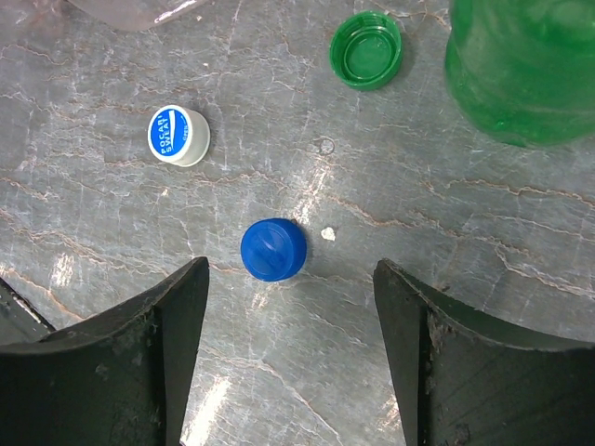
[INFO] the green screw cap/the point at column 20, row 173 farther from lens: The point at column 20, row 173.
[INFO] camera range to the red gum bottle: Can't see any red gum bottle.
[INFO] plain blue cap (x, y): column 271, row 247
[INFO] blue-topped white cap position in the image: column 178, row 135
